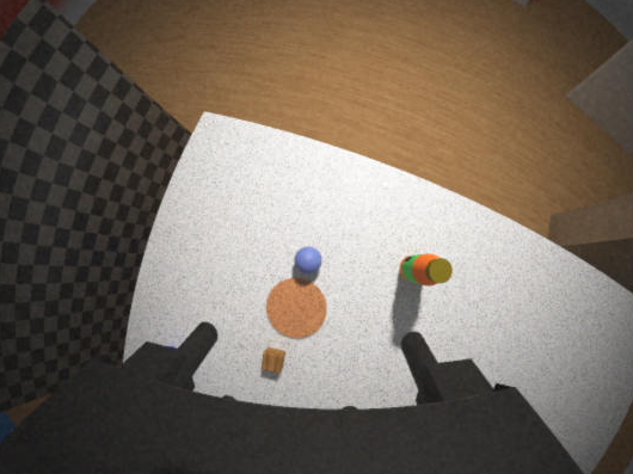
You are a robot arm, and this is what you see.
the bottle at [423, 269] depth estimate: 30 cm
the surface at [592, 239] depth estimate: 64 cm
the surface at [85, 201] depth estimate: 42 cm
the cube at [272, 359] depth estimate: 38 cm
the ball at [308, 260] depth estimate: 38 cm
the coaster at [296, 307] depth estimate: 42 cm
